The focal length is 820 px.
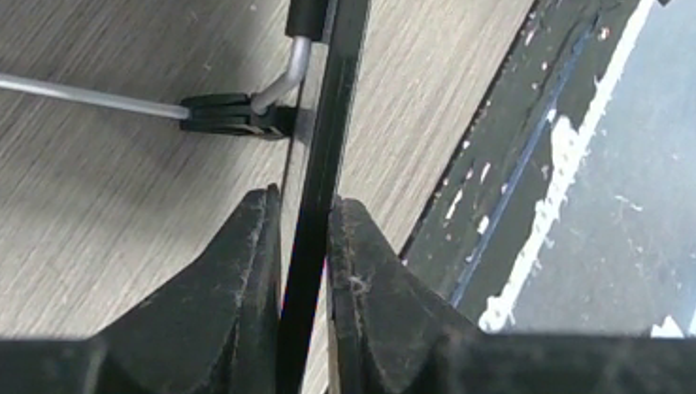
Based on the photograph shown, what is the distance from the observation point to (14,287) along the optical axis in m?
0.291

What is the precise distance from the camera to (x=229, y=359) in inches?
3.14

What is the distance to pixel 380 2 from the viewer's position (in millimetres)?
409

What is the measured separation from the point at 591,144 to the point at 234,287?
1.797 feet

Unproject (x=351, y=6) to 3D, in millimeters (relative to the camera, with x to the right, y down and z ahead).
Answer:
(1, -36, 150)

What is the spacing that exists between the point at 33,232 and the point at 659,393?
0.287 meters

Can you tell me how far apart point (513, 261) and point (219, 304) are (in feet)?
1.567

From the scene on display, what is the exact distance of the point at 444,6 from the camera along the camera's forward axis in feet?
1.467

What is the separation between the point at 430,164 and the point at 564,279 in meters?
0.202

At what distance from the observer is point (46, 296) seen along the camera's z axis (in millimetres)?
301

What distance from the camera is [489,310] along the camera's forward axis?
0.542 meters

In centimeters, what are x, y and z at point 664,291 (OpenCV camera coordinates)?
(29.1, 8.5, 77.6)

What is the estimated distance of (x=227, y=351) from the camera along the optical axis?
0.080 metres

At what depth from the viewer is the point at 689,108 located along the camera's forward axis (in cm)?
74.7

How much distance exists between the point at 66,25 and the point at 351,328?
0.231 meters

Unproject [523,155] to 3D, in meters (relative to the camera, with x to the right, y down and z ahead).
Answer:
(0.114, -0.028, 0.539)

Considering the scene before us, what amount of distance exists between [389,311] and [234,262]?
0.025 m

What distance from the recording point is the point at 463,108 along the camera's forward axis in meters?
0.482
